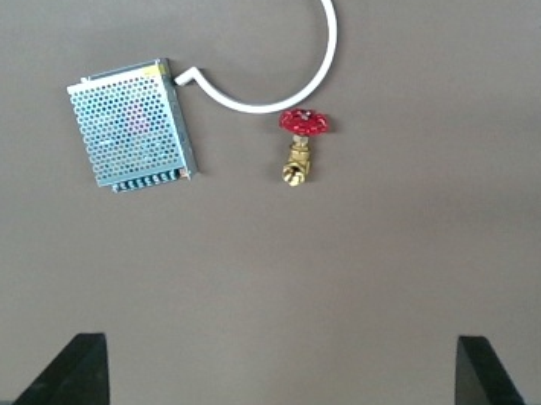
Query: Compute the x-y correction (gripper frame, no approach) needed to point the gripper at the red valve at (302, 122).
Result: 0.7 cm left, then 4.7 cm up.
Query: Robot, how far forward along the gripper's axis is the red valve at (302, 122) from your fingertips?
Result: Roughly 43.9 cm.
